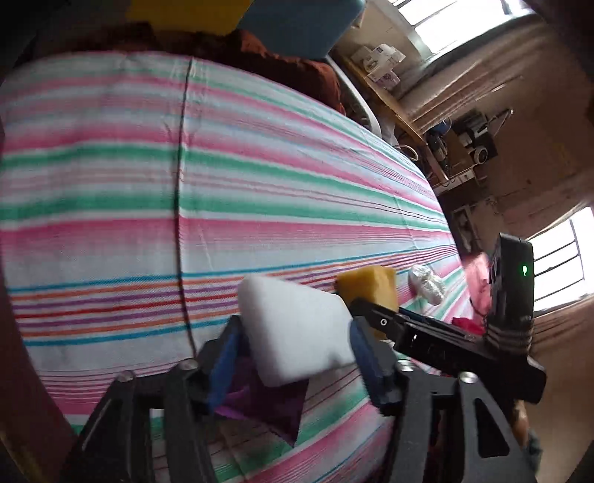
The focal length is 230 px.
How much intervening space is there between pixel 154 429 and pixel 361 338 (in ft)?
0.421

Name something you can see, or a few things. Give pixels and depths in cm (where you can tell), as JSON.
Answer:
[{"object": "purple cloth", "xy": [267, 405]}, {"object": "white sponge", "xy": [297, 334], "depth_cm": 11.0}]

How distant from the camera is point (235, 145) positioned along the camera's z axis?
197 mm

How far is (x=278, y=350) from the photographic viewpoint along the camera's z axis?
0.317 ft

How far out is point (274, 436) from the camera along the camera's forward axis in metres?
0.127

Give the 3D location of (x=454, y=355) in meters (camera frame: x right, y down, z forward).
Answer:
(0.098, 0.058, 0.107)

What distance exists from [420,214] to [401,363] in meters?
0.480

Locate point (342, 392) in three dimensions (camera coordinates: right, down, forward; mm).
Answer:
(41, 117, 175)

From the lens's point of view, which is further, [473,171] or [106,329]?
[473,171]

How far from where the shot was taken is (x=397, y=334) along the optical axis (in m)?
0.136

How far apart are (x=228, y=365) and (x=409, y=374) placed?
72 millimetres

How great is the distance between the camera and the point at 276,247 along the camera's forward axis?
188 millimetres

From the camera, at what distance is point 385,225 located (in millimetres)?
326

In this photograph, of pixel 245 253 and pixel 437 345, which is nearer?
pixel 437 345

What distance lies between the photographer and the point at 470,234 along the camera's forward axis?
205.8 cm

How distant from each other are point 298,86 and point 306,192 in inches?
10.89

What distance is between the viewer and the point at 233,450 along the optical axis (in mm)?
106

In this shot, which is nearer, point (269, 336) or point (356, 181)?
point (269, 336)
